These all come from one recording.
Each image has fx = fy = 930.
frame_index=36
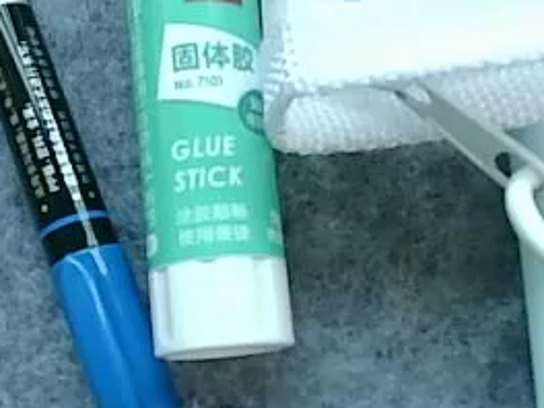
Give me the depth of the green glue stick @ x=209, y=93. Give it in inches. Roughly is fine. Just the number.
5

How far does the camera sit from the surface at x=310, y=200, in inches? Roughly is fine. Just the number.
6

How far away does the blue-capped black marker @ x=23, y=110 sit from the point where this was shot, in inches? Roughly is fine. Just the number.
6

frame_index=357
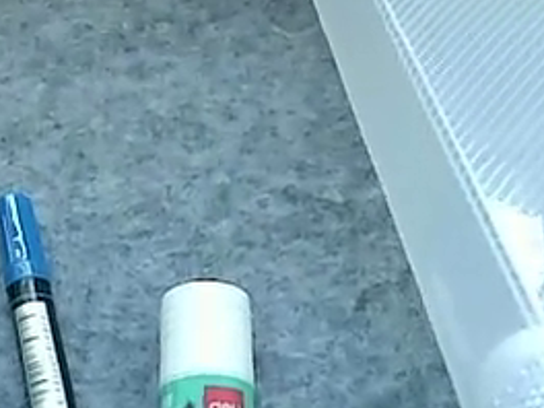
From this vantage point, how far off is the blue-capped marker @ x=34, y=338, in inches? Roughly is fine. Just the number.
8

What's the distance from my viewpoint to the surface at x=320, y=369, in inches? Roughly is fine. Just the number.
8

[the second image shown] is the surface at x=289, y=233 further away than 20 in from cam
No

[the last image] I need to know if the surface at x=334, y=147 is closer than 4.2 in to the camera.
No

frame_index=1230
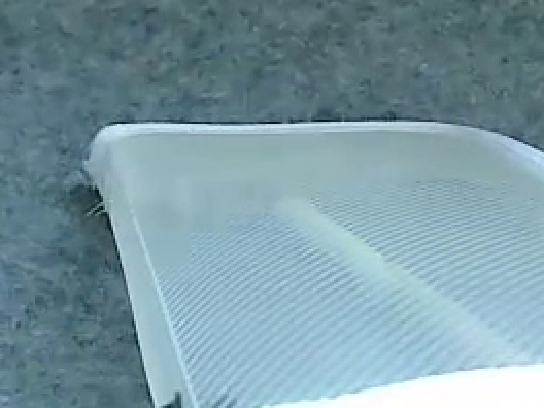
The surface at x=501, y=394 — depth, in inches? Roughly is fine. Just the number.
4

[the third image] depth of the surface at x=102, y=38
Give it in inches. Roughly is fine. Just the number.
13

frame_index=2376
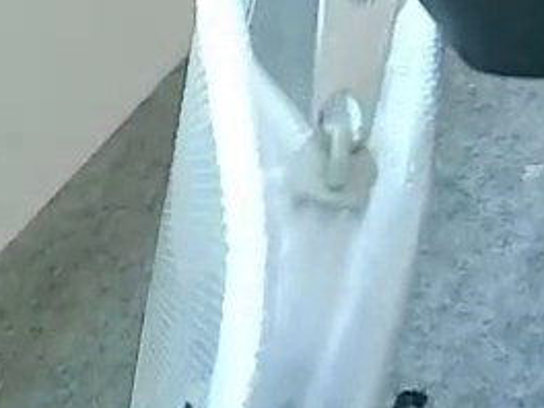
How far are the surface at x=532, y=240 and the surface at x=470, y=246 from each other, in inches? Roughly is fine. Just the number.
1

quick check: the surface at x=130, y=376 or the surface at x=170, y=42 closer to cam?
surface at x=130, y=376

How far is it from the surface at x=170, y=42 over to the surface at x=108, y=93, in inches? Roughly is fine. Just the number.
2

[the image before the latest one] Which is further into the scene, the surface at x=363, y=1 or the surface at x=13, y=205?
surface at x=363, y=1

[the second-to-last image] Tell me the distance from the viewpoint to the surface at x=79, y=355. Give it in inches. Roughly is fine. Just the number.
11

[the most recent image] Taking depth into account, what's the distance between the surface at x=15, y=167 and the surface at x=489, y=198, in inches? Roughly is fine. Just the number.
10

